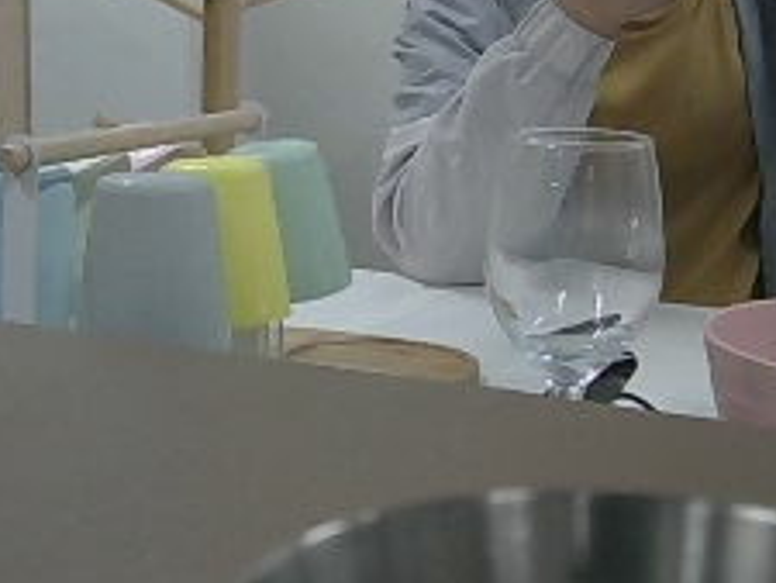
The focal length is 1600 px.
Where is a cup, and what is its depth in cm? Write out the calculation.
Location: (156, 281)
Edge pixels: (84, 262), (222, 262)
Size in the image = 222 - 84 = 138 px
True size ~ 6.4 cm
Distance from the camera = focal length * true size / size in the image = 1600 * 6.4 / 138 = 74.2 cm
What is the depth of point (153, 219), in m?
0.744
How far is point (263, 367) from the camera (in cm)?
64.0
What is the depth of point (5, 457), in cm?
52.2
